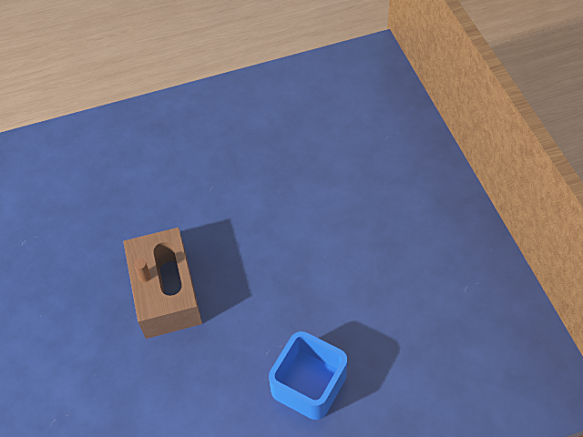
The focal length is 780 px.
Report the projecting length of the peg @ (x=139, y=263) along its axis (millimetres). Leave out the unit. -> 39
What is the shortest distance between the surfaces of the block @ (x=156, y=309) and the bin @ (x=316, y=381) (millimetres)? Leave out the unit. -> 143
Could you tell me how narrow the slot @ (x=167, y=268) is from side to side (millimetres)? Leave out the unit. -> 31
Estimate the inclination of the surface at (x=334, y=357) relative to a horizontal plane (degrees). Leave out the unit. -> 89
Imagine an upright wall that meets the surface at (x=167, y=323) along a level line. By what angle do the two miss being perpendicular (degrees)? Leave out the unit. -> 90
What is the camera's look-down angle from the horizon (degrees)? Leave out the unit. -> 56
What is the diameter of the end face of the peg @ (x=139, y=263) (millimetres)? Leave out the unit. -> 18
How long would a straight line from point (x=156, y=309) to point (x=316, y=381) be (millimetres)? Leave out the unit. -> 254
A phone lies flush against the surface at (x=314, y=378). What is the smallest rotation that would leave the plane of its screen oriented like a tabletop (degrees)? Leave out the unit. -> 0
